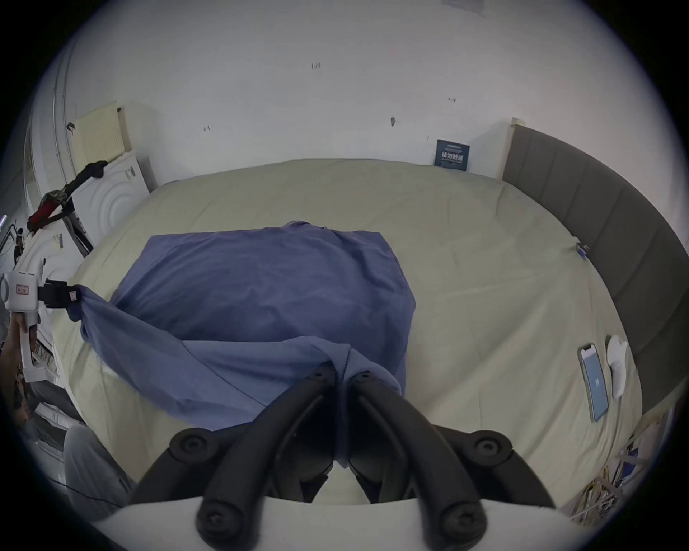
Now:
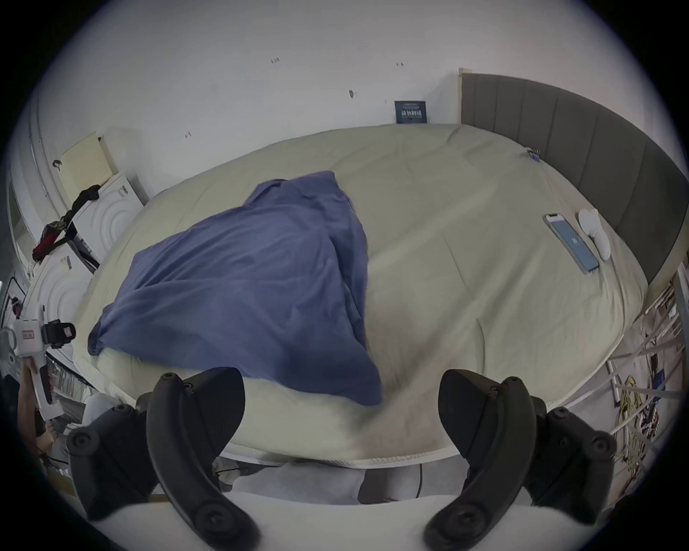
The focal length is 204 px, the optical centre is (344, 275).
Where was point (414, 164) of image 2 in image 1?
[461, 252]
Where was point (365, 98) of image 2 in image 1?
[407, 129]
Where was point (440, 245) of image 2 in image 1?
[471, 413]
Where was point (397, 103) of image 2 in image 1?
[440, 143]
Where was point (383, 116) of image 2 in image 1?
[422, 154]
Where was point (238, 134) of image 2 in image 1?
[261, 139]
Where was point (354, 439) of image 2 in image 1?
out of view
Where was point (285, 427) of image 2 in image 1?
out of view
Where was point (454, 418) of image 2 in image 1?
on the gripper
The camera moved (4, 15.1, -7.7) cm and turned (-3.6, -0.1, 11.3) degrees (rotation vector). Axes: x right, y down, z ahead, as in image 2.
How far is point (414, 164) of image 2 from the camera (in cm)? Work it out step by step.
Match in image 1: (461, 252)
Lens distortion: too large to triangulate
Depth by eye ~ 40.7 cm
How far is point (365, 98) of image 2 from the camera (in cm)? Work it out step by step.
Match in image 1: (407, 129)
Lens distortion: too large to triangulate
Depth by eye ~ 77.9 cm
